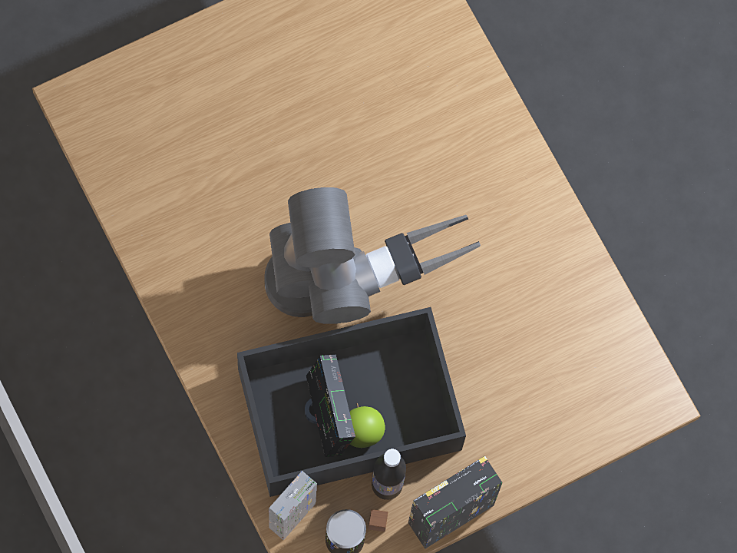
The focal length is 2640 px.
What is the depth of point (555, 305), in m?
5.162
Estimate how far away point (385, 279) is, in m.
4.955
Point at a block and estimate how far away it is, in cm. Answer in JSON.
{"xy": [378, 520], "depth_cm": 498.3}
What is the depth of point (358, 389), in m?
5.096
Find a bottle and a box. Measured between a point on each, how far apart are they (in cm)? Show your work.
Bottle: at (388, 475), depth ≈ 488.0 cm
Box: at (330, 405), depth ≈ 496.7 cm
Difference across the image ≈ 16.5 cm
Depth difference = 496.7 - 488.0 = 8.7 cm
Straight-line distance = √(difference across the image² + depth difference²) = √(16.5² + 8.7²) = 18.7 cm
